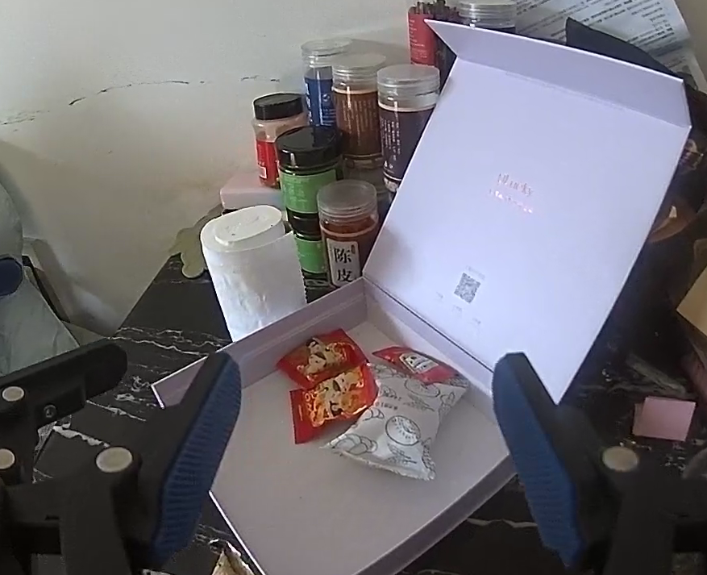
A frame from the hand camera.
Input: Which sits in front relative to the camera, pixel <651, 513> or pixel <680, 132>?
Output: pixel <651, 513>
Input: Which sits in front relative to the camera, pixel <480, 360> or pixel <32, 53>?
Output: pixel <480, 360>
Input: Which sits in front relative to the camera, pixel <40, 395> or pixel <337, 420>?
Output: pixel <40, 395>
